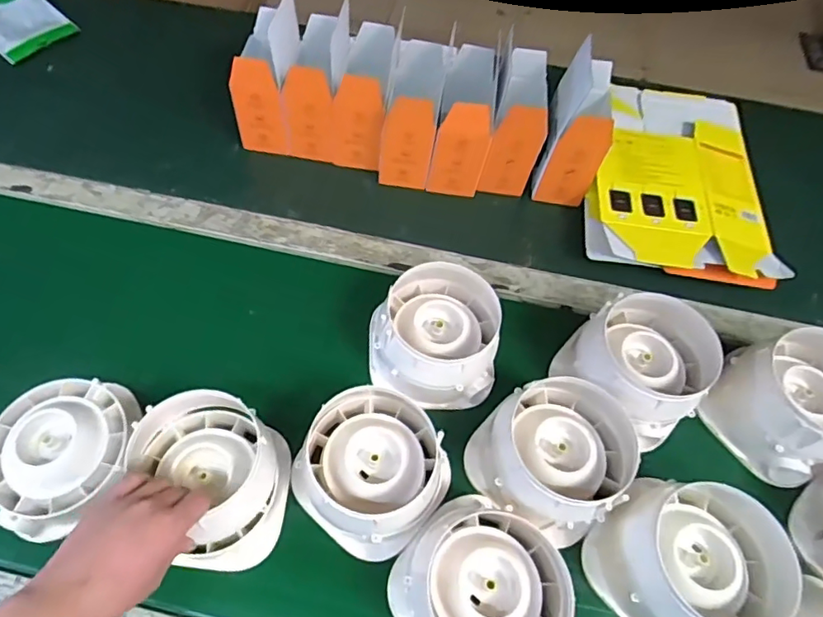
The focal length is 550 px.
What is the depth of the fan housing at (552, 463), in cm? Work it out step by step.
Edge pixels: (498, 505), (609, 394)
Actual size ~ 15.3 cm
Size in the image = sqrt((609 - 498)**2 + (505 - 394)**2) = 157 px
Depth = focal length * actual size / size in the image = 550 * 15.3 / 157 = 53.6 cm
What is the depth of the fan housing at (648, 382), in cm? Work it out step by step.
Edge pixels: (549, 375), (722, 349)
Actual size ~ 18.5 cm
Size in the image = sqrt((722 - 549)**2 + (375 - 349)**2) = 175 px
Depth = focal length * actual size / size in the image = 550 * 18.5 / 175 = 58.1 cm
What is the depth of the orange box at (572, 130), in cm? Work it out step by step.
Edge pixels: (590, 34), (547, 203)
Actual size ~ 21.6 cm
Size in the image = sqrt((590 - 547)**2 + (203 - 34)**2) = 174 px
Depth = focal length * actual size / size in the image = 550 * 21.6 / 174 = 68.3 cm
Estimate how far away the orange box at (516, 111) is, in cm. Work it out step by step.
Edge pixels: (513, 27), (483, 192)
Actual size ~ 21.2 cm
Size in the image = sqrt((513 - 483)**2 + (192 - 27)**2) = 168 px
Depth = focal length * actual size / size in the image = 550 * 21.2 / 168 = 69.4 cm
